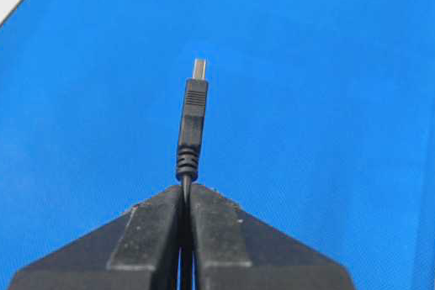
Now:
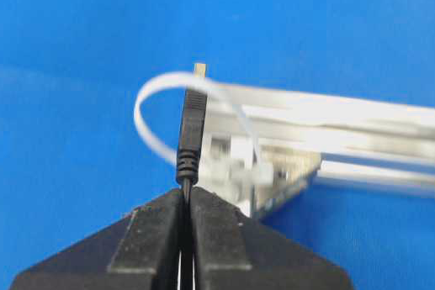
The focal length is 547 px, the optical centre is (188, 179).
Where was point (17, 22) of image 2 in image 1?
out of view
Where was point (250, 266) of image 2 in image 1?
on the gripper
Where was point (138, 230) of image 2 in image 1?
on the gripper
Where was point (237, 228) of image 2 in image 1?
on the gripper
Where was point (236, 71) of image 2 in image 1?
out of view
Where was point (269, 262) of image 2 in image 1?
on the gripper
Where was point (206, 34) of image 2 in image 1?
out of view
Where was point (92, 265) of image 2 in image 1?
on the gripper
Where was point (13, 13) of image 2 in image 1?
out of view
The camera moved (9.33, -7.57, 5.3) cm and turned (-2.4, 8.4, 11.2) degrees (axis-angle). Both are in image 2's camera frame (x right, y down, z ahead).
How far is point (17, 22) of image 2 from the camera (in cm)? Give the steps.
In image 1: out of view, so can't triangulate
Depth ≈ 29.0 cm
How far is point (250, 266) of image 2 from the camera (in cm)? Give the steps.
In image 1: it moves with the camera, so can't triangulate
Depth ≈ 8.6 cm
